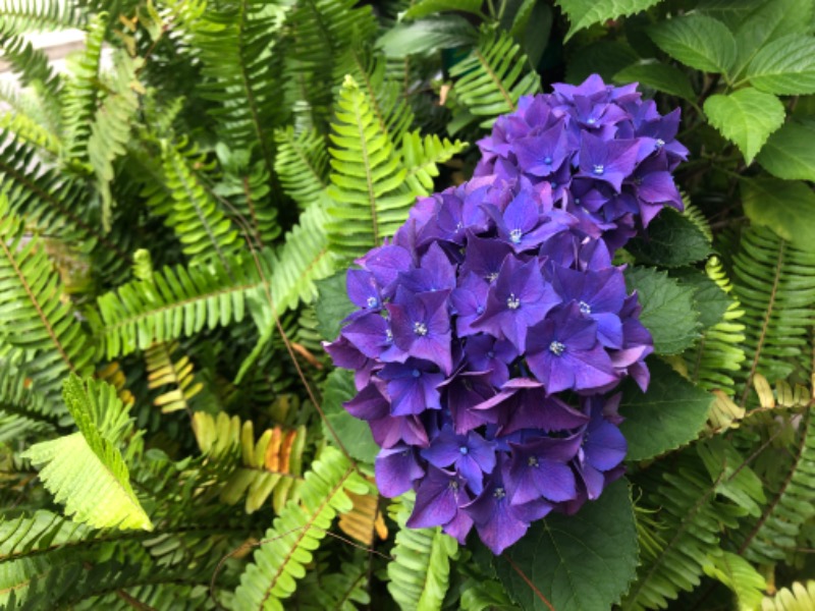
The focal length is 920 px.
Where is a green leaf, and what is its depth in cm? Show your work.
Pixel: (91, 460)
Endpoints: (74, 375), (103, 528)
Span in pixels = sqrt((103 - 74)^2 + (528 - 375)^2) = 156 px
Actual span: about 8.3 cm
Depth = focal length * actual span / span in pixels = 920 * 8.3 / 156 = 48.9 cm
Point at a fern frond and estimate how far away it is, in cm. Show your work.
Pixel: (363, 179)
Endpoints: (352, 79), (367, 248)
Span in pixels = sqrt((367 - 352)^2 + (248 - 79)^2) = 170 px
Actual span: about 10.6 cm
Depth = focal length * actual span / span in pixels = 920 * 10.6 / 170 = 57.4 cm
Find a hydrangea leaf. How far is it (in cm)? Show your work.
Pixel: (662, 412)
Endpoints: (628, 458), (690, 383)
Span in pixels = sqrt((690 - 628)^2 + (458 - 383)^2) = 97 px
Actual span: about 5.0 cm
Depth = focal length * actual span / span in pixels = 920 * 5.0 / 97 = 47.4 cm
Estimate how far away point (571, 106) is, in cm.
52.5
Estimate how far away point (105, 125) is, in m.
0.65
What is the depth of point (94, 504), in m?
0.47
